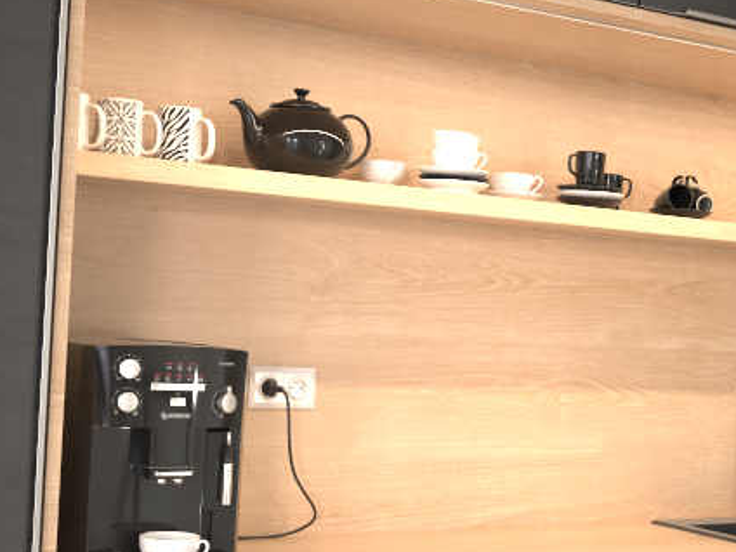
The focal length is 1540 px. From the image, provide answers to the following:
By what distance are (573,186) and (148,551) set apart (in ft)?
4.18

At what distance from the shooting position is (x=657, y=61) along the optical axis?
324 centimetres

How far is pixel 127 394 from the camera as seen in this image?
2.44 m

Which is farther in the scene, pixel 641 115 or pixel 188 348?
pixel 641 115

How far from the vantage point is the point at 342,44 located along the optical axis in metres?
3.17

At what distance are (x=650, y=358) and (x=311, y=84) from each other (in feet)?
3.50

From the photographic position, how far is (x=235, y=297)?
3063 millimetres

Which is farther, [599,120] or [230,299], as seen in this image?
[599,120]

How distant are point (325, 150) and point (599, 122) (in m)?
0.87

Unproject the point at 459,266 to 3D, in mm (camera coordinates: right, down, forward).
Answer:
(197, -20, 3318)

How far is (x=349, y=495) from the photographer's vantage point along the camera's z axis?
10.5 ft

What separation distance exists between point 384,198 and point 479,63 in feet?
1.81

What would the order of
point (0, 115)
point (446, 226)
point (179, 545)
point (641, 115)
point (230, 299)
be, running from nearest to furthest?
point (0, 115) < point (179, 545) < point (230, 299) < point (446, 226) < point (641, 115)

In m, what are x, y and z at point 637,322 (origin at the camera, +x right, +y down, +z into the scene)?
(0.63, 0.11, 3.57)

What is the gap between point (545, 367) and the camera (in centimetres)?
344

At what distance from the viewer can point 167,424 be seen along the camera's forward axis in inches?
97.5

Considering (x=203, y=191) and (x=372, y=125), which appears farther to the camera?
(x=372, y=125)

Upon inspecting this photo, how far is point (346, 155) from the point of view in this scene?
9.60ft

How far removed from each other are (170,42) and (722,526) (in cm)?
168

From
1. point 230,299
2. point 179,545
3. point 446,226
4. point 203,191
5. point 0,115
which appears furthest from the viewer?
point 446,226

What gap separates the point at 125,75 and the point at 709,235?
1284 mm

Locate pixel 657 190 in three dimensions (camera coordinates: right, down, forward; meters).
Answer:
(0.68, -0.20, 3.59)

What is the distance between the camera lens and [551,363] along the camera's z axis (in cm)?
344
